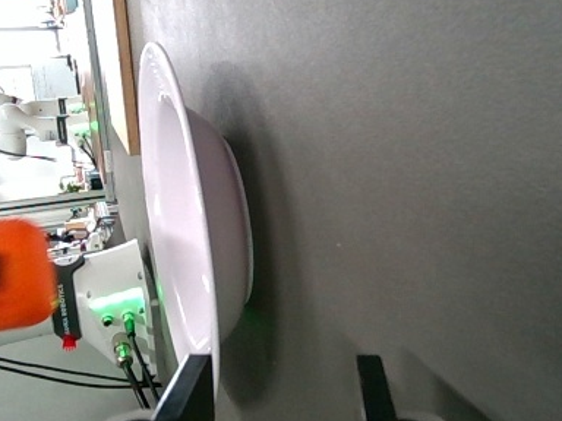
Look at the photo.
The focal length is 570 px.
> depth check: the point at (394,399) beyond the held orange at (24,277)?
no
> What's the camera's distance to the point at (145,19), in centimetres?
approximately 56.0 centimetres
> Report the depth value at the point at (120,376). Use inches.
approximately 36.7 inches
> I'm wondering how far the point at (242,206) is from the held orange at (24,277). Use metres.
approximately 0.185 metres
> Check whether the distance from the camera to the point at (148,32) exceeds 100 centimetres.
no
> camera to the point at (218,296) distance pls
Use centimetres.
approximately 25.0 centimetres
